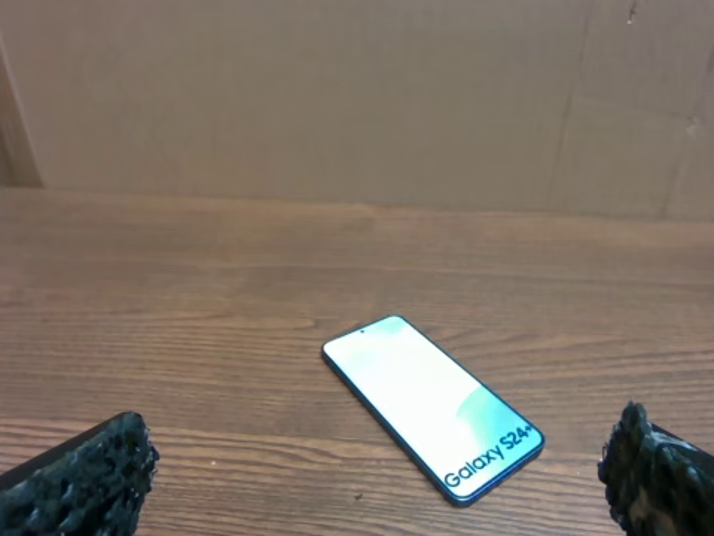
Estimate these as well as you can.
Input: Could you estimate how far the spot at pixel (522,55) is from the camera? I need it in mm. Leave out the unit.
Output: 517
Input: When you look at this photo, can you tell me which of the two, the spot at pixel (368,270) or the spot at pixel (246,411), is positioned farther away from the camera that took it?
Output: spot at pixel (368,270)
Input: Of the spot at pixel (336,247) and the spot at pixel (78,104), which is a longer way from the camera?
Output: spot at pixel (78,104)
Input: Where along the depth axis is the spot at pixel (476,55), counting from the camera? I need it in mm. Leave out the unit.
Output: 523
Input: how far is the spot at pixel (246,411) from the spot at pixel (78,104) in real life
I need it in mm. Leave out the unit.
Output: 479
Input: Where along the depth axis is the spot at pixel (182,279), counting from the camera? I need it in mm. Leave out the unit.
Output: 473
